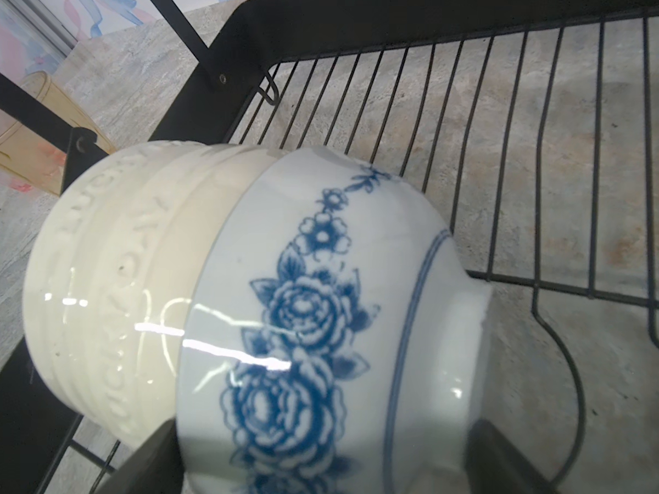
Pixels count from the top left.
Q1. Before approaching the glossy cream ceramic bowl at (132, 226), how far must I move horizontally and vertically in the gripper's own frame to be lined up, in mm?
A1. The sideways and vertical offset from the gripper's axis to the glossy cream ceramic bowl at (132, 226) is 52mm to the left and 42mm up.

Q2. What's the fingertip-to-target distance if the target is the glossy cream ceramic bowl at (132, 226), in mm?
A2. Around 74mm to the glossy cream ceramic bowl at (132, 226).

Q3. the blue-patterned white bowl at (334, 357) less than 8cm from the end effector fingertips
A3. yes

